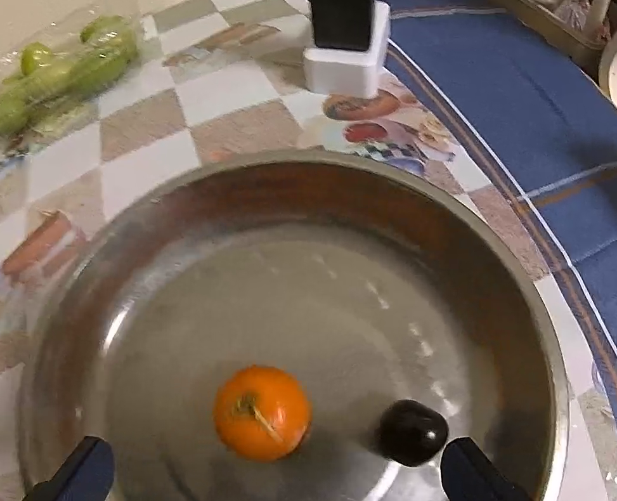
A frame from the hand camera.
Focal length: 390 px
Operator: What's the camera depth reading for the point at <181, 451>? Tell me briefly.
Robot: The camera is 6 inches from the point at <181, 451>.
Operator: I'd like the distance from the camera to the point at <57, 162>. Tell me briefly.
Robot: 10 inches or so.
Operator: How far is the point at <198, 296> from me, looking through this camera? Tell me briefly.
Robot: The camera is 7 inches from the point at <198, 296>.
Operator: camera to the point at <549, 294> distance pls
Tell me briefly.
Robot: Maybe 7 inches.
